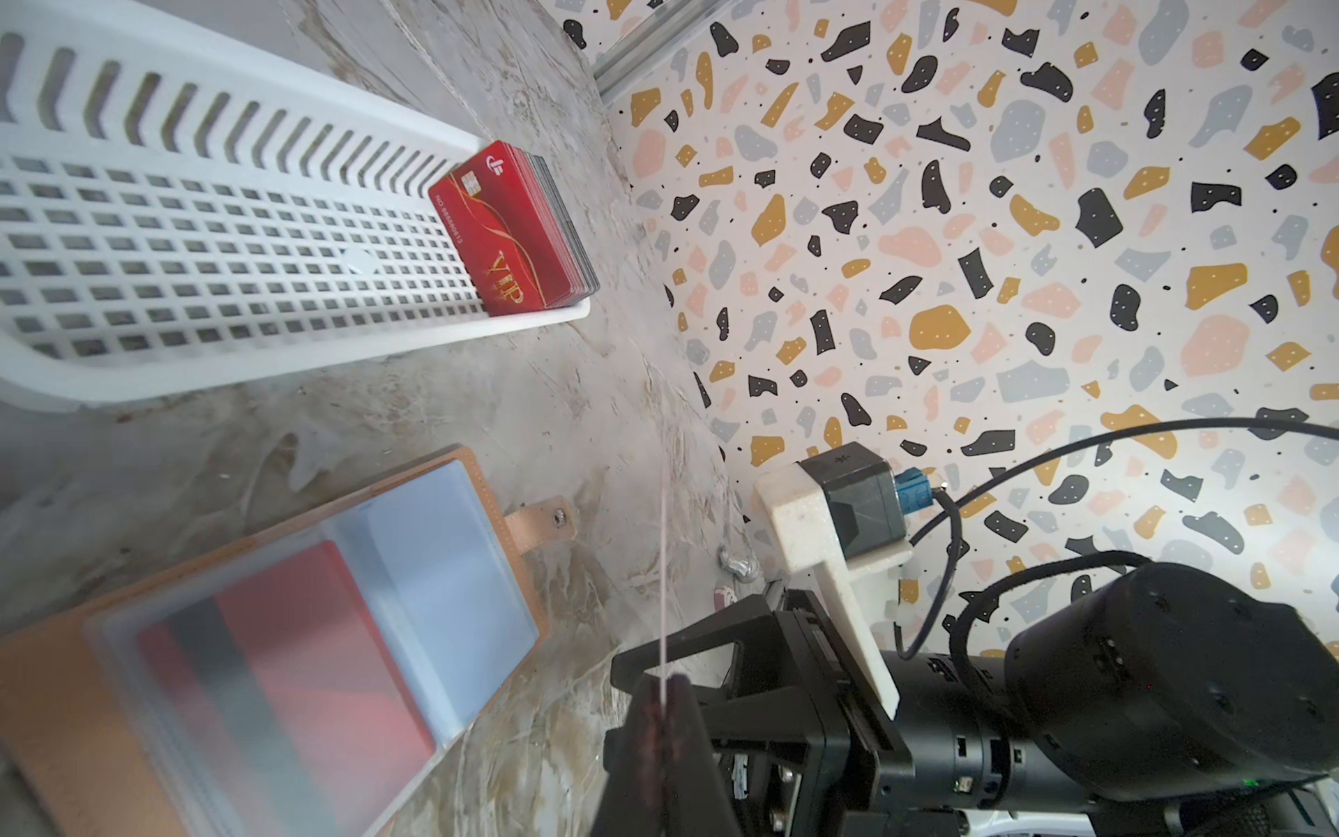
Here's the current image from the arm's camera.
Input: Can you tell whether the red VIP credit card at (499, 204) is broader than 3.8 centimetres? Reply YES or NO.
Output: YES
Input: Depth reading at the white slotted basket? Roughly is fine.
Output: Roughly 17 centimetres from the viewpoint.
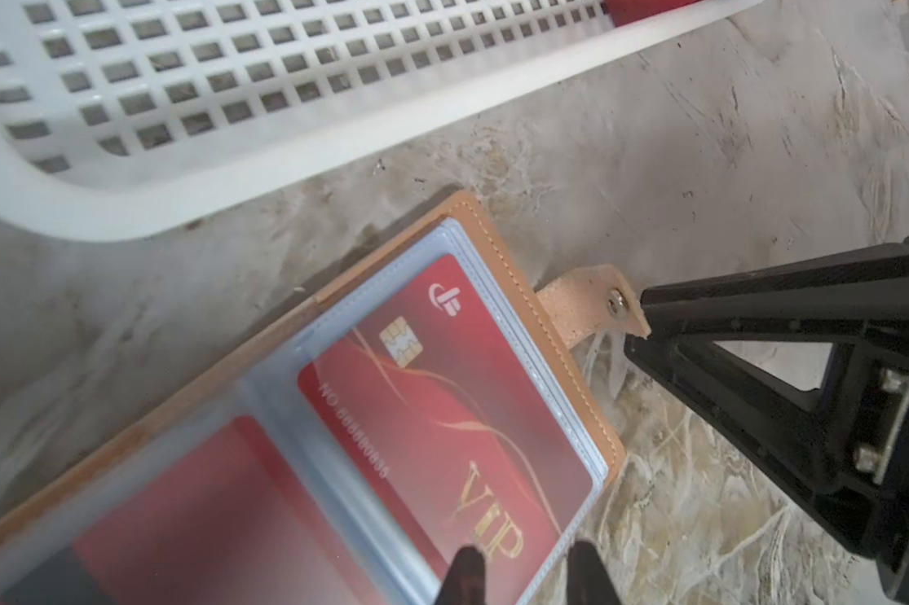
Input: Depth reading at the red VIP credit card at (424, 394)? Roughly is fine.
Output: Roughly 14 centimetres from the viewpoint.
